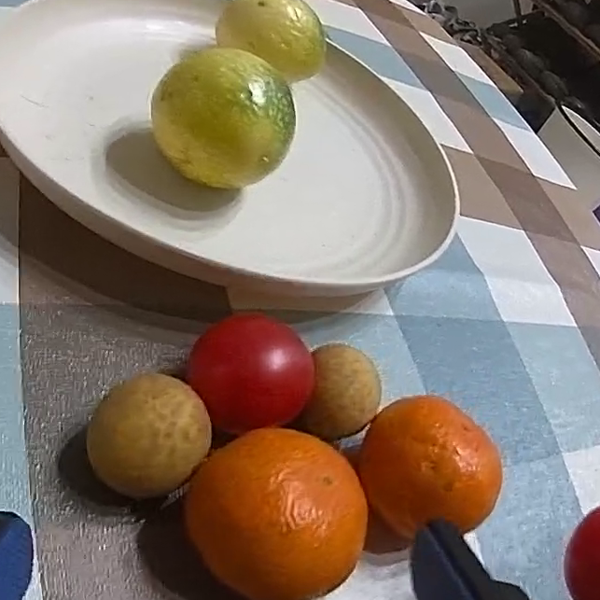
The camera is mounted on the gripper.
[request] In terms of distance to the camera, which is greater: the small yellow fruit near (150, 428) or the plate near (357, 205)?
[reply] Looks like the plate.
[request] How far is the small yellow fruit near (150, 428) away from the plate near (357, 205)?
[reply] approx 15.1 centimeters
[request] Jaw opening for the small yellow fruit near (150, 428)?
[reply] Somewhere near 2.5 centimeters.
